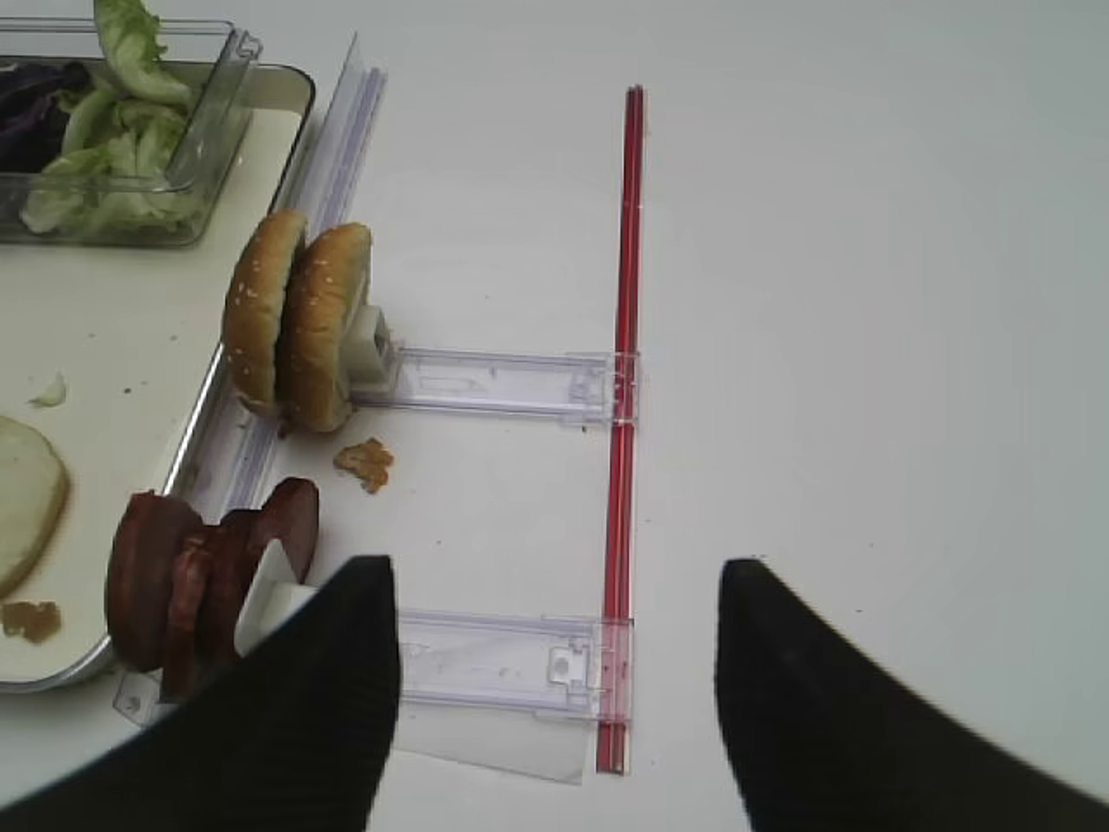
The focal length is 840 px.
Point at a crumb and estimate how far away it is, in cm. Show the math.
Pixel: (368, 460)
Edges: (350, 446), (387, 483)
Span in the image = sqrt((387 - 350)**2 + (483 - 446)**2) = 52 px
Physical span ~ 2.4 cm
Depth = focal length * physical span / span in the image = 840 * 2.4 / 52 = 38.8 cm
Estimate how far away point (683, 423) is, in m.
0.39
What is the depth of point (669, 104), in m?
0.52
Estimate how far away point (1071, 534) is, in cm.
35.8
